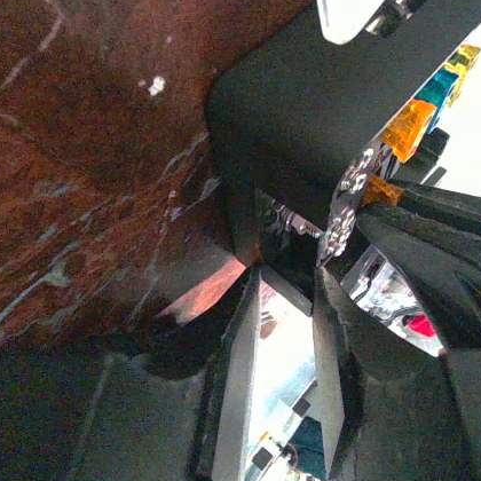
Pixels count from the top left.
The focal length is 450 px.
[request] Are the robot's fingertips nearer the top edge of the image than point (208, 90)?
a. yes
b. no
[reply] b
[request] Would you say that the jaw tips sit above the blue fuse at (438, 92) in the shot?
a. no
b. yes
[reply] a
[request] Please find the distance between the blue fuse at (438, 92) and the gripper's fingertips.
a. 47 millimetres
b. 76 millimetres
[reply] b
